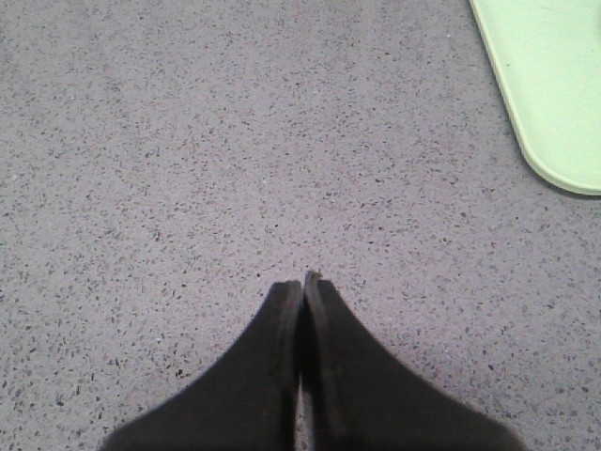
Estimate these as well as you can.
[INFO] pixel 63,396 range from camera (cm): 22.2
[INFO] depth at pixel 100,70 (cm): 34.9
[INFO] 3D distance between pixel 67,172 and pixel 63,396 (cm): 14.0
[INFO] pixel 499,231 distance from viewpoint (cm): 25.9
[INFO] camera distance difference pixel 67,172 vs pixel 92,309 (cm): 5.2
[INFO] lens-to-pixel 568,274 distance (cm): 24.3
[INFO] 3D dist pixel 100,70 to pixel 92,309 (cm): 19.2
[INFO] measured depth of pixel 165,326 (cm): 23.8
